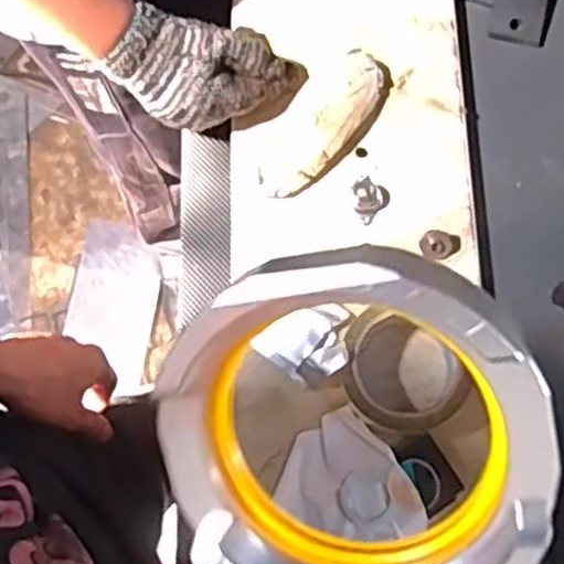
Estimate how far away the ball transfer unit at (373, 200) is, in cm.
68.5
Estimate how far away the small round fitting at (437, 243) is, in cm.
67.7
